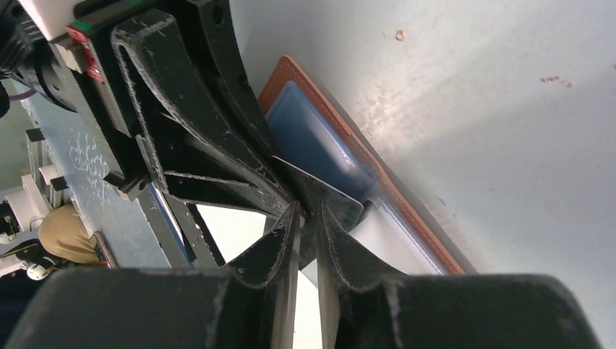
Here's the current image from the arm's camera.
Range to pixel (352, 78) (inches)? Depth: 5.9 in.
Tell me how far into the scene pixel (489, 235) sits, measured from the camera. In inches, please. About 5.2 in.
Checking: how far is pixel (424, 35) from my camera right now (inches)? Approximately 4.9 in.
Looking at this photo, what's the depth of pixel (17, 43) (inches)? Roughly 5.5 in.
